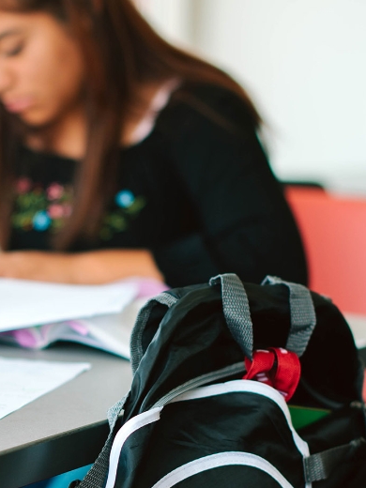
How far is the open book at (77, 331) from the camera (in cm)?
86.2
